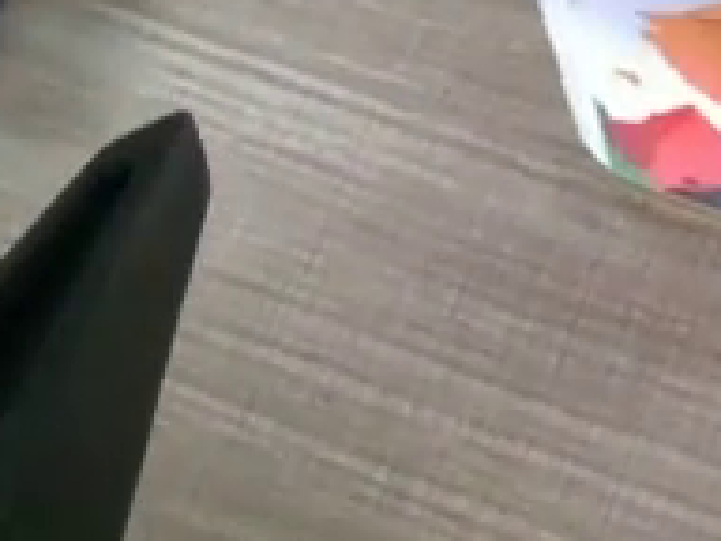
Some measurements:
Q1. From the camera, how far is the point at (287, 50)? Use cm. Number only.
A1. 26.8

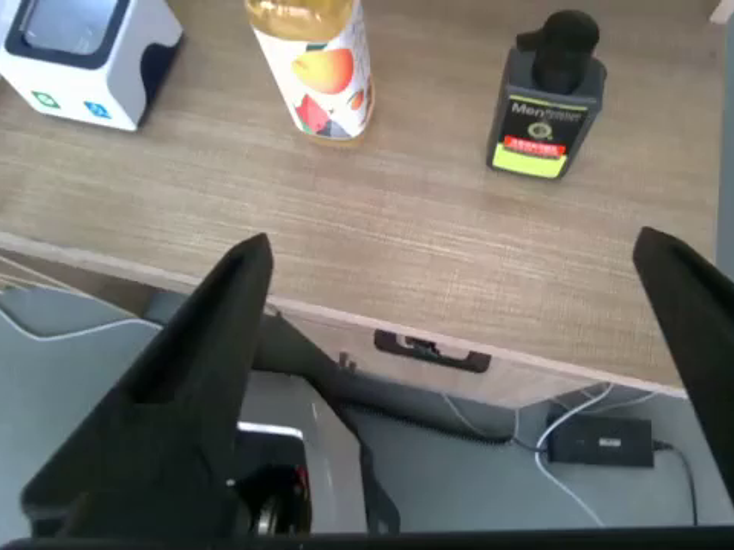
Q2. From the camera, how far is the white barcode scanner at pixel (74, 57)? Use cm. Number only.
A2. 38.9

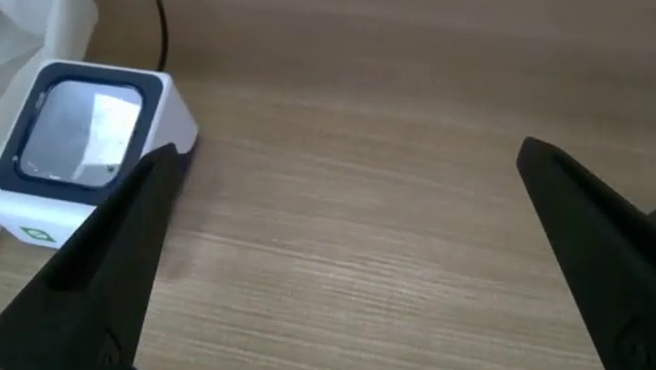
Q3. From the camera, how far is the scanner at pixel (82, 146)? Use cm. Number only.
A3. 24.7

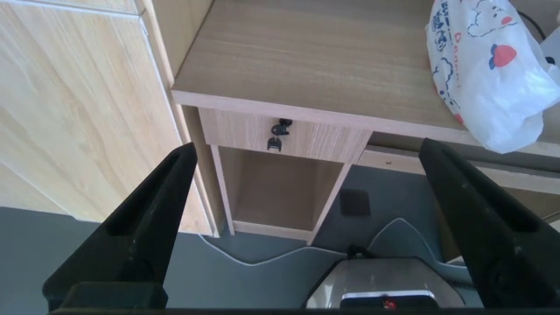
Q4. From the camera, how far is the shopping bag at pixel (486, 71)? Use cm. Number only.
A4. 35.7

